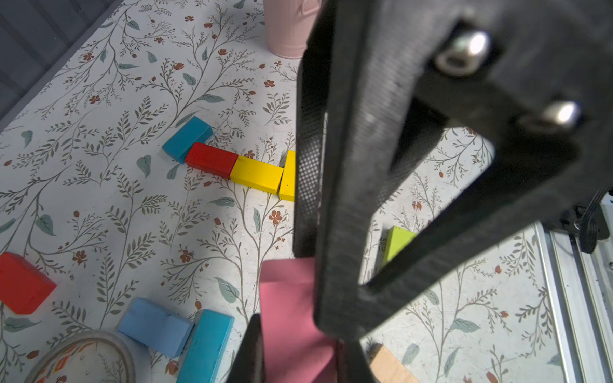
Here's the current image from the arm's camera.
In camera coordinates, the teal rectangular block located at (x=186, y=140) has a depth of 0.29 m.
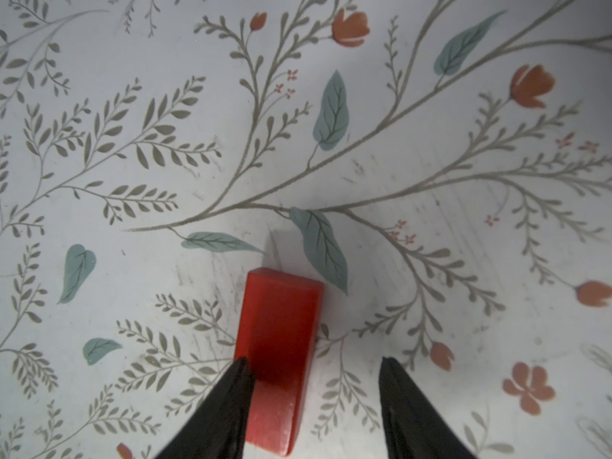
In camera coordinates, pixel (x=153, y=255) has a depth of 0.13 m.
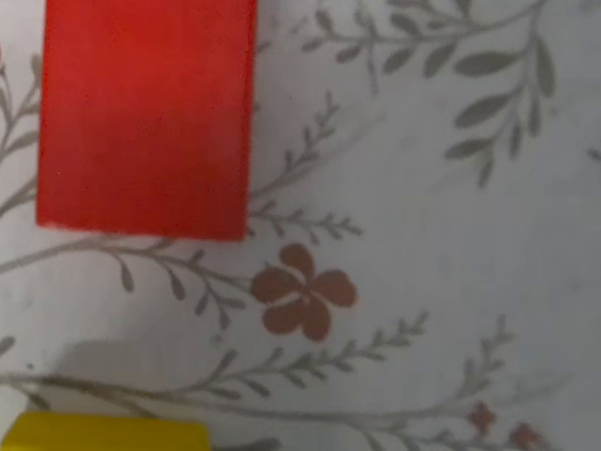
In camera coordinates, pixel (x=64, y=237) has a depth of 0.09 m.
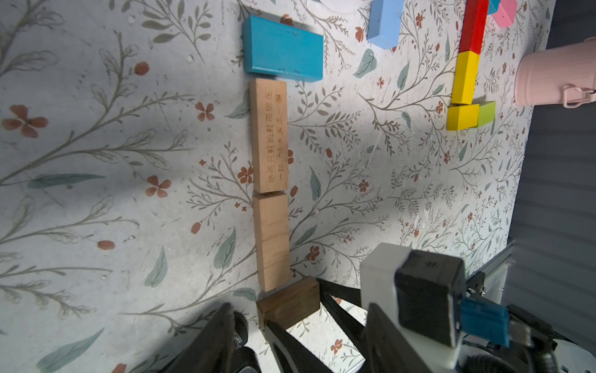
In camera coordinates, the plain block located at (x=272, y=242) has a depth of 0.18 m.
